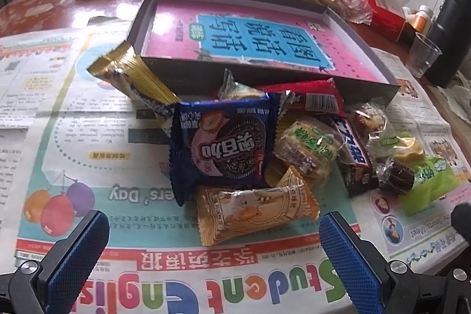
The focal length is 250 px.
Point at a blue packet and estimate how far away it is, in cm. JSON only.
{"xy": [220, 142], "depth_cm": 15.1}
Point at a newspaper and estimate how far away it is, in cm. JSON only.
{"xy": [163, 304], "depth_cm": 11.6}
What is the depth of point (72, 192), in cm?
15.0
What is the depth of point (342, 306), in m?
0.124
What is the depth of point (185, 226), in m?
0.150
